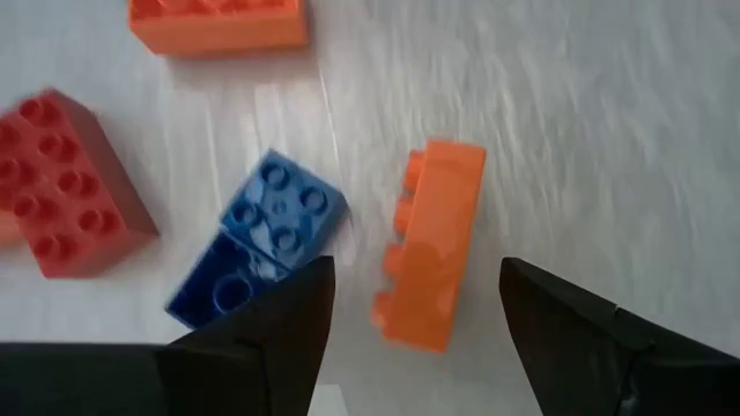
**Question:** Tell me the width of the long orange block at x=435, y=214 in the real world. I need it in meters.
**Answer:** About 0.019 m across.

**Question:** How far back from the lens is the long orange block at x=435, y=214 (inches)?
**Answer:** About 4.5 in from the camera.

